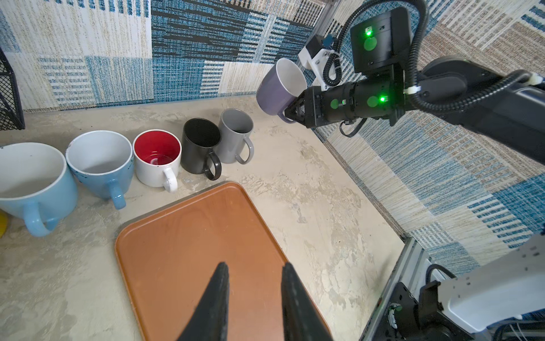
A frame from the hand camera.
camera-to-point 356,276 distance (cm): 48.6
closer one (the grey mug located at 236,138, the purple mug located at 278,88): purple mug
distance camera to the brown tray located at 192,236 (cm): 37.9
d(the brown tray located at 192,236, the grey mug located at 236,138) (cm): 21.4
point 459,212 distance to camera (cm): 55.7
